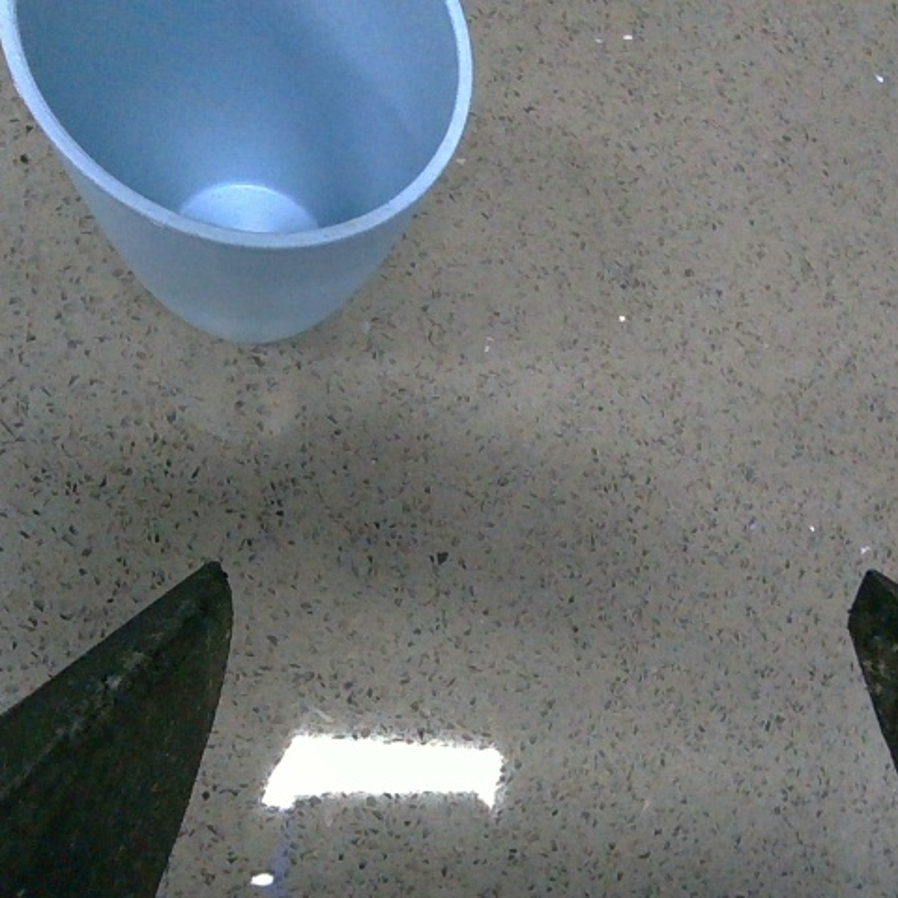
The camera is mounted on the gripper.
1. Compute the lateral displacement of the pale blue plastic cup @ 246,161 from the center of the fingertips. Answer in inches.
To be in line with the pale blue plastic cup @ 246,161, the fingertips should slide 3 inches to the left.
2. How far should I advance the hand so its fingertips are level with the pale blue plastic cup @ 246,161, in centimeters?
Ignoring sideways offset, the pale blue plastic cup @ 246,161 is ahead of the fingertips along the tool axis by 16 centimeters.
